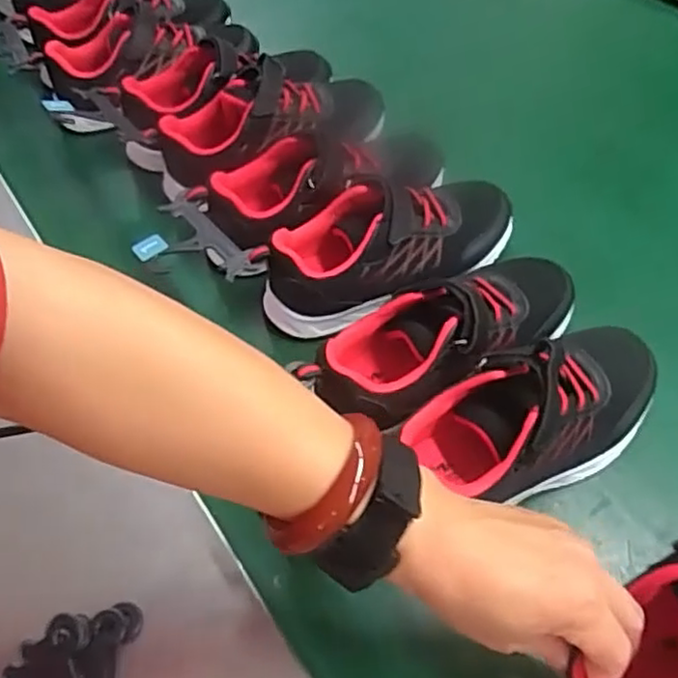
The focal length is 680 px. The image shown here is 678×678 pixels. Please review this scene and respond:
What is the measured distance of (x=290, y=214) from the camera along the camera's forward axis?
55.6cm

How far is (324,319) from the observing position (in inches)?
20.90

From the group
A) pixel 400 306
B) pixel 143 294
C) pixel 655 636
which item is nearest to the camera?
pixel 143 294

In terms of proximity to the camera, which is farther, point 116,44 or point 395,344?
point 116,44

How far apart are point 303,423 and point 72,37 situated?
62.9 cm

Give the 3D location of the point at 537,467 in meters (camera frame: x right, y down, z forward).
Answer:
(0.123, 0.080, 0.420)

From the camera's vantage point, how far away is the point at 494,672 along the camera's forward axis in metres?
0.39

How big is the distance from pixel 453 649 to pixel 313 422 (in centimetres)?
20.0

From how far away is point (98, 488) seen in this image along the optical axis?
16.76 inches

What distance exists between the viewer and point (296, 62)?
72.0 cm

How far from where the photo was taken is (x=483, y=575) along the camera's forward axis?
29.1 centimetres

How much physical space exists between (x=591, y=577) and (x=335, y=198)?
1.107ft

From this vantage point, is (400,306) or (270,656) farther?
(400,306)

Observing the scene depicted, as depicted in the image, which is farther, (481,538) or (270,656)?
(270,656)

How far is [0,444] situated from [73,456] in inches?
1.76

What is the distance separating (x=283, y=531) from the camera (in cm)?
29.4

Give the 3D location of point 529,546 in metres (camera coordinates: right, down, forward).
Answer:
(0.086, 0.093, 0.303)

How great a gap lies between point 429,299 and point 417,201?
0.11 metres

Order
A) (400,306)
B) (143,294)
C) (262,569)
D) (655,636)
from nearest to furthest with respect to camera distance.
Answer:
(143,294), (655,636), (262,569), (400,306)

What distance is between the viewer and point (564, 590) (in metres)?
0.29

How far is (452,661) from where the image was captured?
15.59 inches

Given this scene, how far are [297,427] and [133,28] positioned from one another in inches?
22.84

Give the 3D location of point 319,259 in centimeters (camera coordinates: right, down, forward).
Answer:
(-1.7, -6.7, 56.5)
